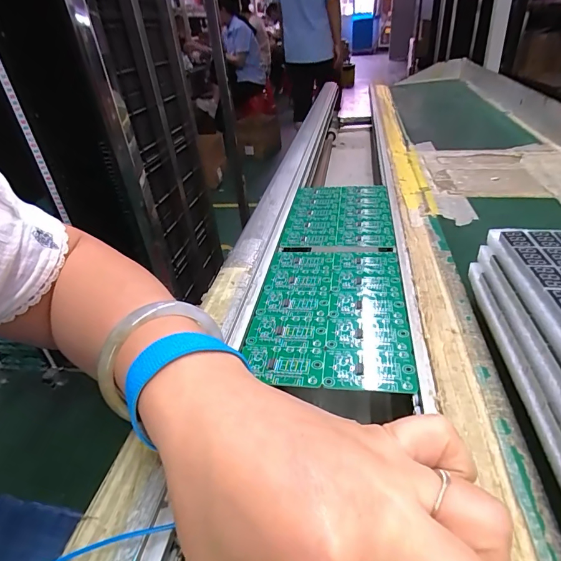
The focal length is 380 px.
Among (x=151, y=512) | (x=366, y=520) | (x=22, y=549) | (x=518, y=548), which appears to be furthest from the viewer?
(x=22, y=549)

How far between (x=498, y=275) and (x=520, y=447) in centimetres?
11.0

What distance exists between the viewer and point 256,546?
110 millimetres

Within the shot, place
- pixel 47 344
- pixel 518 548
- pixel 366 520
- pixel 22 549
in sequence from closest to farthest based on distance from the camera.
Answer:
pixel 366 520 → pixel 518 548 → pixel 47 344 → pixel 22 549

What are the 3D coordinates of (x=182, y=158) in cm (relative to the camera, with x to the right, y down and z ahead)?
(-27.5, -34.1, 107.8)

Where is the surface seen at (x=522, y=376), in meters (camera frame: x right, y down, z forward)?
(0.132, 0.052, 0.209)

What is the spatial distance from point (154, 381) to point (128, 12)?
33.46 inches

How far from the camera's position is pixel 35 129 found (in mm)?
701

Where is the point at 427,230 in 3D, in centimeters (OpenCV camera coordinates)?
(15.5, -5.2, 40.6)

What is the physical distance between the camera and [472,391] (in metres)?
0.23

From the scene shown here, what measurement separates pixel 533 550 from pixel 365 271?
247 millimetres

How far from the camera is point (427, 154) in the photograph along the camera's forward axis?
25.58 inches

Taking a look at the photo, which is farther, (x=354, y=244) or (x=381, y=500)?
(x=354, y=244)

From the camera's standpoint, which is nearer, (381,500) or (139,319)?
(381,500)

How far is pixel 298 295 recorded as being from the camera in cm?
35.1

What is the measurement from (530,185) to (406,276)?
29.0cm

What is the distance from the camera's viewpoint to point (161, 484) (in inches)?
7.86

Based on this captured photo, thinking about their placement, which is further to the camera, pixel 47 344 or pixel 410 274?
pixel 410 274

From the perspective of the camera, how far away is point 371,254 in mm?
399

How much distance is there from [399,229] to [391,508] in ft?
1.16

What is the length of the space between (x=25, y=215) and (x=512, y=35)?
7.065 ft

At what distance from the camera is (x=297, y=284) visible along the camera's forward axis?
1.200ft

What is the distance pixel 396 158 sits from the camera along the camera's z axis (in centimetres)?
64.4
